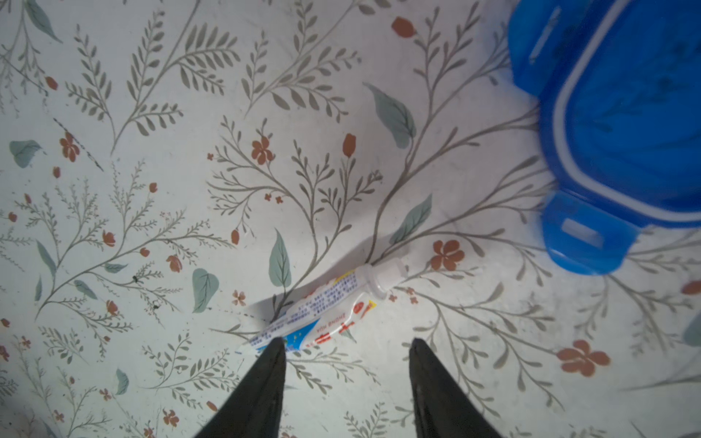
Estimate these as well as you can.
left or right for the toothpaste tube located at (322, 306)
(1) right (2) left
2
Approach-axis distance from fingertips to the toothpaste tube located at (322, 306), please.
(1) 10 millimeters (2) 33 millimeters (3) 18 millimeters
2
